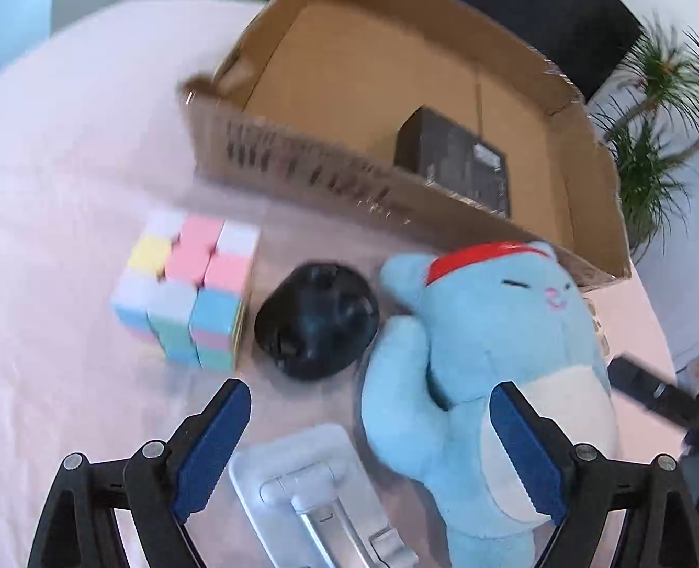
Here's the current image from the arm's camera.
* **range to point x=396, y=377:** 14.3 cm.
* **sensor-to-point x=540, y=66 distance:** 32.5 cm.
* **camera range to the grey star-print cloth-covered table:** Not visible.
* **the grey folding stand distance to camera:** 10.7 cm.
